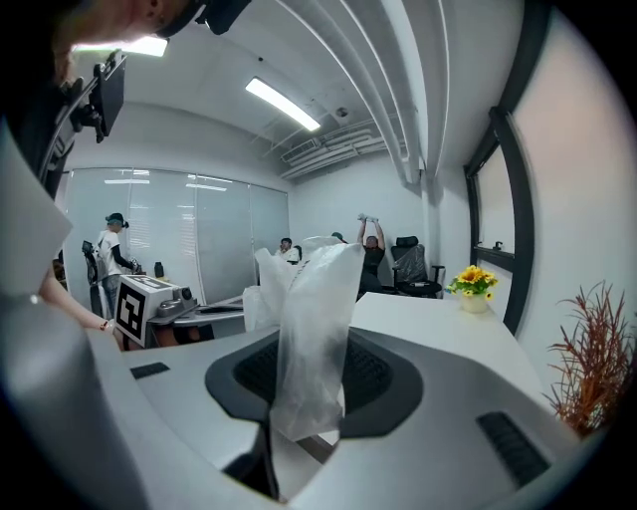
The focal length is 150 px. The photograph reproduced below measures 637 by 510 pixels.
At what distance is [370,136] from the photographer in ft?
7.291

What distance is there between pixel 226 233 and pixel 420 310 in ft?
10.106

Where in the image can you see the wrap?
(317, 298)

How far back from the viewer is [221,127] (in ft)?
7.412

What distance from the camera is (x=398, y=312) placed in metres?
0.560

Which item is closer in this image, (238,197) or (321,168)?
(238,197)

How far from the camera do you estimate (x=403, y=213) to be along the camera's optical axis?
2.544 metres

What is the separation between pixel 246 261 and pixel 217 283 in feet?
2.396

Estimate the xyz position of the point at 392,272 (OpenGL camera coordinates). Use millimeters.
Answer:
(1459, -384, -2756)

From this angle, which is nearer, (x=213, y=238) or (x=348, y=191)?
(x=213, y=238)

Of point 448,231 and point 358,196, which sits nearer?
point 448,231

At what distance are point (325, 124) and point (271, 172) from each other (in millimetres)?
1711

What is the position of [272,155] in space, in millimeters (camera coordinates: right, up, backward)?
(-1156, 2456, -3357)

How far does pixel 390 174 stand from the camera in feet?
8.474

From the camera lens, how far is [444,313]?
47.8cm

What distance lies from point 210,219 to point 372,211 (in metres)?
3.087

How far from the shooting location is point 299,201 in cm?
381.9

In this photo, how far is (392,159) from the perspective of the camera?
1.596 meters
